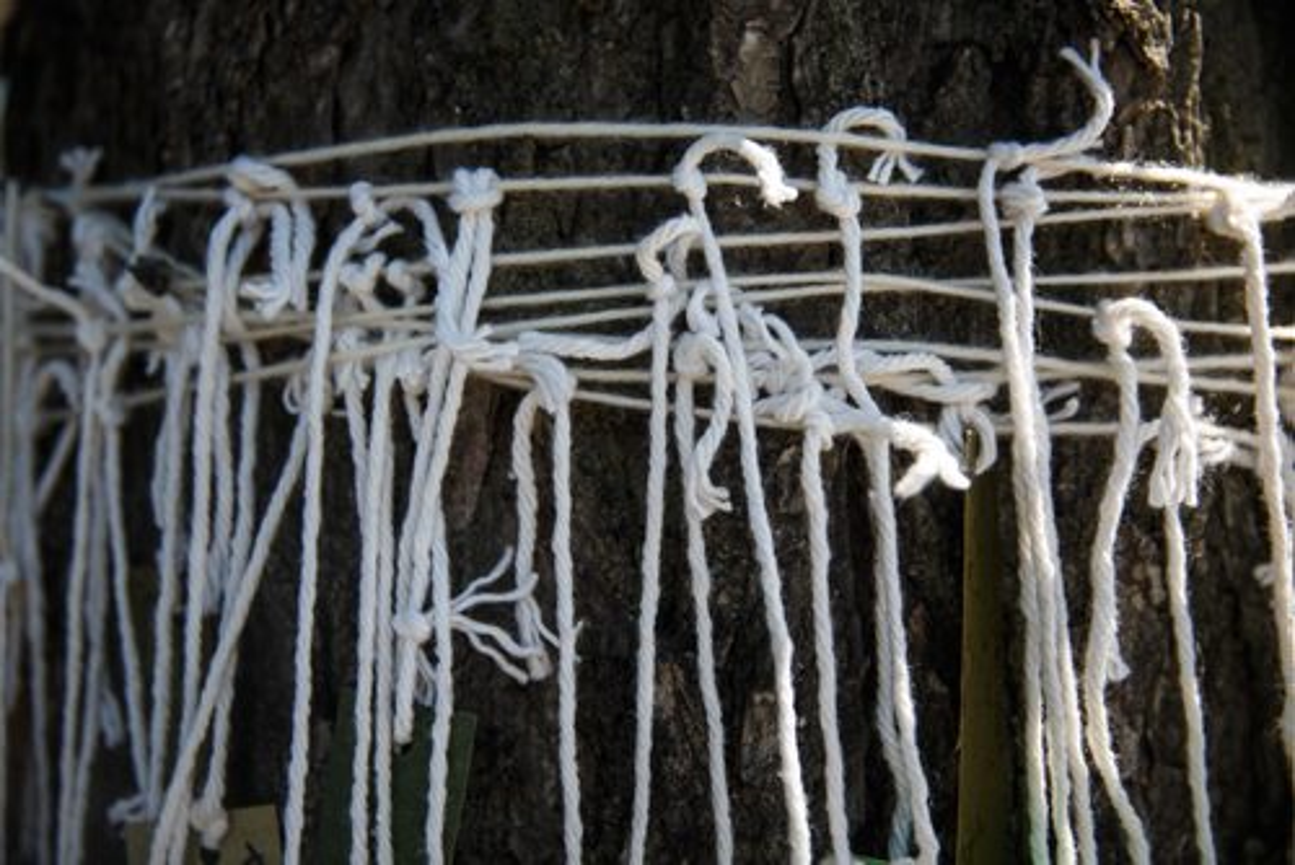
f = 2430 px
### What's the 3D distance the yarn knot @ <477, 348> to the looped yarn @ <747, 151>? Give it in centimetres. Digits only.
7.9

### What's the distance to the looped yarn @ <747, 151> from the camera position? Give it in centimetres. Digits only.
57.2

### What's the depth of pixel <612, 91> in this frame? Give it in centimetres. Digits only.
59.4

### I need to know if the yarn knot @ <477, 348> is closer than 110 centimeters to the camera.
yes

### Depth reading at pixel <459, 622>? Give it in centimetres. Digits only.
58.4

### Is pixel <291, 480> more than 83 centimeters from where the picture was taken?
no

### Say how far pixel <291, 480> is from pixel <612, 91>. Give it in centimetres. Digits only.
12.6

